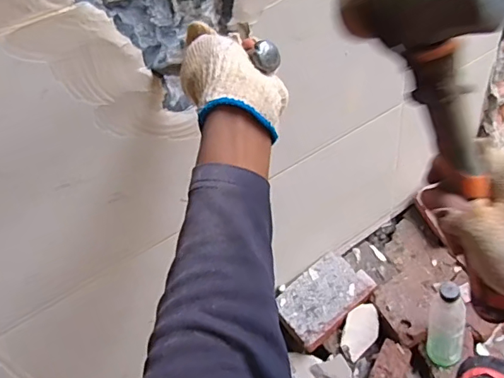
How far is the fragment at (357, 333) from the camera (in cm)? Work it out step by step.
Edge pixels: (358, 305), (358, 360)
Real span: about 9.9 cm
Span in pixels = 360 - 305 = 55 px
Focal length: about 470 px
Distance = focal length * real span / span in pixels = 470 * 9.9 / 55 = 84.6 cm
